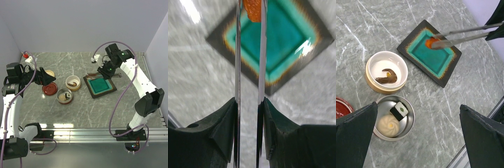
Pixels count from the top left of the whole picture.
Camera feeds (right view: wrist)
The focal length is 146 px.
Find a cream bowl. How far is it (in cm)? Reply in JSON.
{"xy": [370, 81], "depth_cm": 37.4}
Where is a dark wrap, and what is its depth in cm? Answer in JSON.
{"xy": [398, 110], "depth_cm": 37.8}
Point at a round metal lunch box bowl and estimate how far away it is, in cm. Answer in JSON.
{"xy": [411, 111], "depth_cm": 40.0}
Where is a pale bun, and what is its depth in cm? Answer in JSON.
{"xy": [387, 125], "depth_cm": 35.8}
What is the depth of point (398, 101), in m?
0.406
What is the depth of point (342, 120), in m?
0.096
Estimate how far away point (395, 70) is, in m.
0.444
